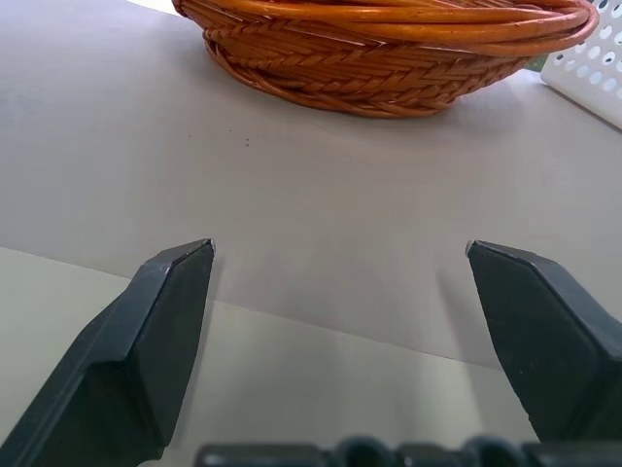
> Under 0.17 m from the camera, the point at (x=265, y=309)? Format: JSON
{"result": true}
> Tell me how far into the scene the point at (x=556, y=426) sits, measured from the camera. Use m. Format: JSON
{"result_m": 0.066}
